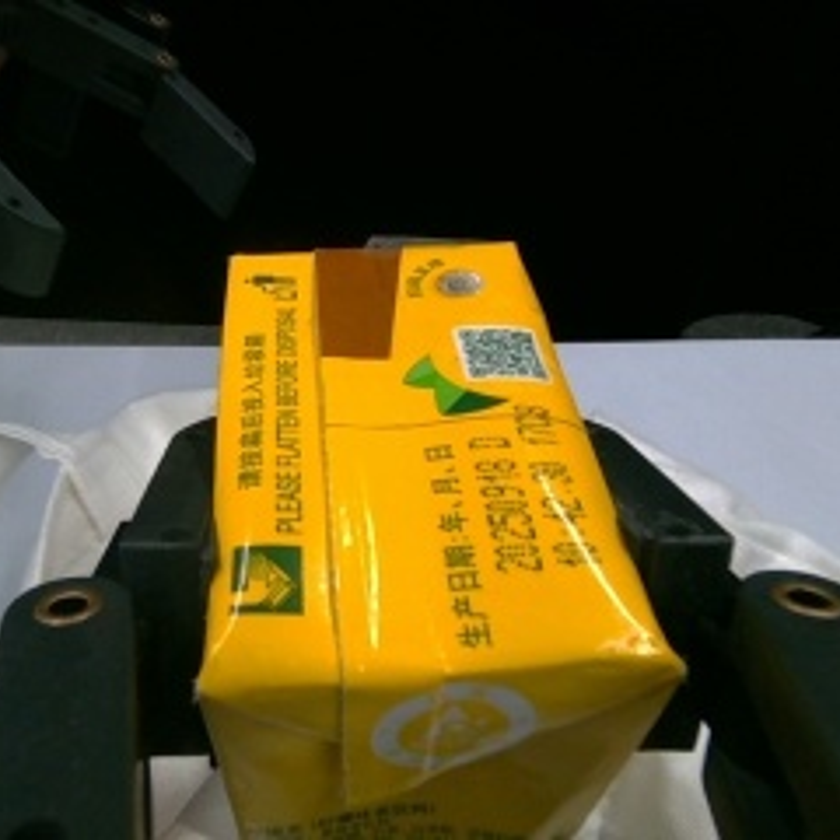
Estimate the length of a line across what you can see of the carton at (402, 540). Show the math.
True size ~ 3.6 cm
Edge pixels: (218, 540), (617, 540)
Size in the image = 617 - 218 = 399 px
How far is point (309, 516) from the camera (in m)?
0.07
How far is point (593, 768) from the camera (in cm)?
7.2
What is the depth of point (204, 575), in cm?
6.7
